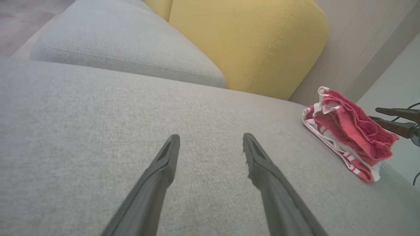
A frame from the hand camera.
How wide is the garment at pixel (348,131), so I know how far to open the claw, in centimetres? Digits only. Answer: 8.3
Please tell me the depth of the yellow back cushion at pixel (246,42) as seen from the camera. Give it in centimetres. Digits only. Answer: 58.9
Which is closest to the camera between the grey cushion at pixel (124,49) and the garment at pixel (348,131)? Answer: garment
